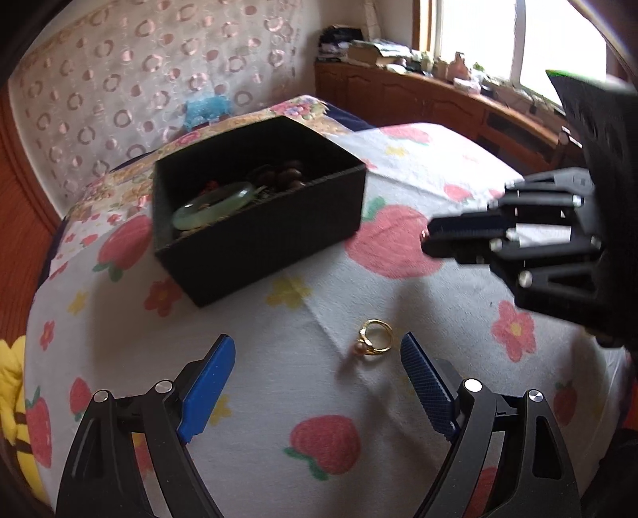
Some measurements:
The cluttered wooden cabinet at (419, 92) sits 103.1 cm from the camera.
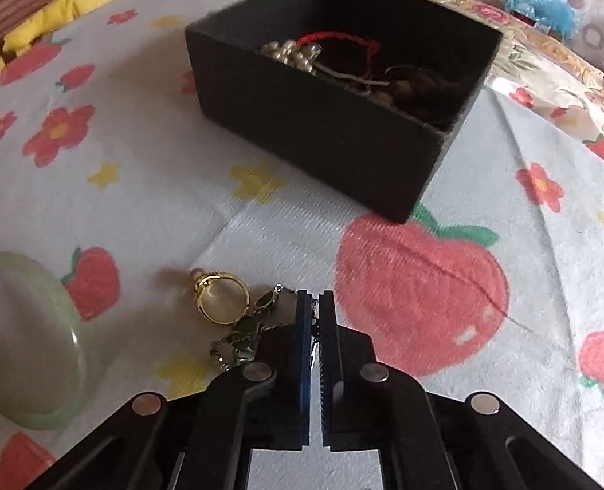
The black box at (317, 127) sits 13.5 cm from the camera.
